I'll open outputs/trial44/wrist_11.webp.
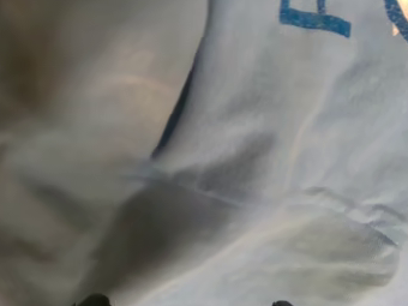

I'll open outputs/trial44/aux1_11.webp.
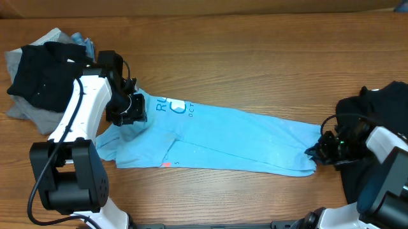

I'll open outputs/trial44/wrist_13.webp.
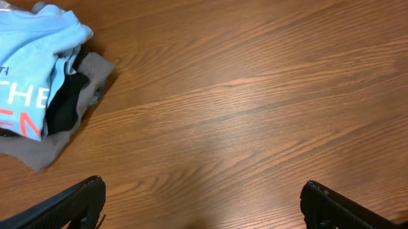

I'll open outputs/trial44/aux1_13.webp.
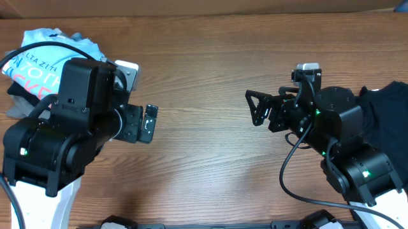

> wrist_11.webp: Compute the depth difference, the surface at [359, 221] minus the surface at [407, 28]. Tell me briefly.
With the surface at [407, 28] set to zero depth, the surface at [359, 221] sits at 3.7 cm.
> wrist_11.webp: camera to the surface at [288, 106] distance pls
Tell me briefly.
The range from the camera to the surface at [288, 106] is 16.7 cm.
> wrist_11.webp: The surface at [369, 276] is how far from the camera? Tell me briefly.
Seen from the camera, the surface at [369, 276] lies at a depth of 21.8 cm.
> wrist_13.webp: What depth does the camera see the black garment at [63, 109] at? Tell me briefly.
The black garment at [63, 109] lies at roughly 38.2 cm from the camera.
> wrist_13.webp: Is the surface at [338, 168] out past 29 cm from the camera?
Yes.
